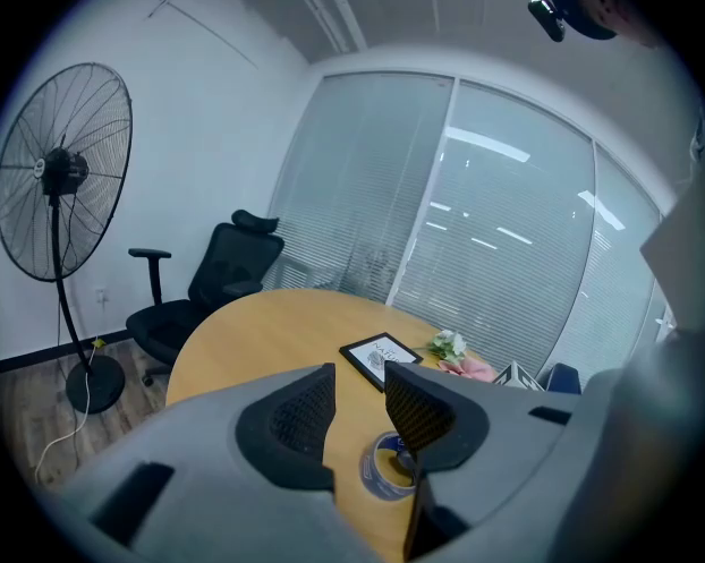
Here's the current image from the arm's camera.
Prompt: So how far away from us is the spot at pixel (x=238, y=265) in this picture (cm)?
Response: 92.4cm

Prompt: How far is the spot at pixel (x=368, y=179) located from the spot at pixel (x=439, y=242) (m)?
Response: 0.543m

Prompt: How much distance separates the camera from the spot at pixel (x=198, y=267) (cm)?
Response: 84.0cm

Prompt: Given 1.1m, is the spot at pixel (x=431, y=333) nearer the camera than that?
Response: yep

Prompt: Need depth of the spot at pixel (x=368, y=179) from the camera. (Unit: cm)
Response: 91.6cm

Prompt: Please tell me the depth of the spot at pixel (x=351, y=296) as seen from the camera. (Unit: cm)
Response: 88.3cm

